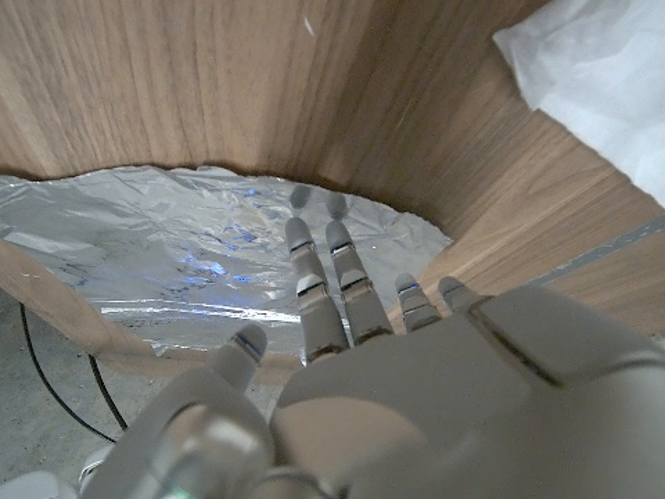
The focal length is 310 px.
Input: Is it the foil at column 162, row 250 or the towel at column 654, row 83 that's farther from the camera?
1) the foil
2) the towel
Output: 1
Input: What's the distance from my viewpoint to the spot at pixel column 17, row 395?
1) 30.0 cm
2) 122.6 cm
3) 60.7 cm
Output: 3
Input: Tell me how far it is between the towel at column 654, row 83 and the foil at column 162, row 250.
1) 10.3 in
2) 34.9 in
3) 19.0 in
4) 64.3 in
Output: 1
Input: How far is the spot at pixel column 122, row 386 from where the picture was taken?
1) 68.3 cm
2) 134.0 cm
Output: 1
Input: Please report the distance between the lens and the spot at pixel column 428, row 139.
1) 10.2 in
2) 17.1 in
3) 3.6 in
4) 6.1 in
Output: 4
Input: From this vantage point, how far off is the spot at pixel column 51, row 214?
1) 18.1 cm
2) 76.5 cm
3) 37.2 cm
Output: 1
